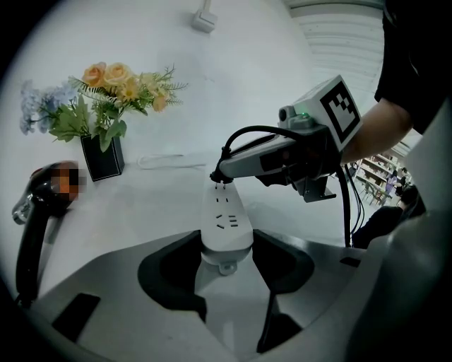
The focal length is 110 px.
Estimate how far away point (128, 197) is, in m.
0.164
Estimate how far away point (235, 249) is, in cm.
9.3
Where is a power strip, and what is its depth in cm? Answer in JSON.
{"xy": [226, 215], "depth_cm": 10.6}
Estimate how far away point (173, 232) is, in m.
0.124
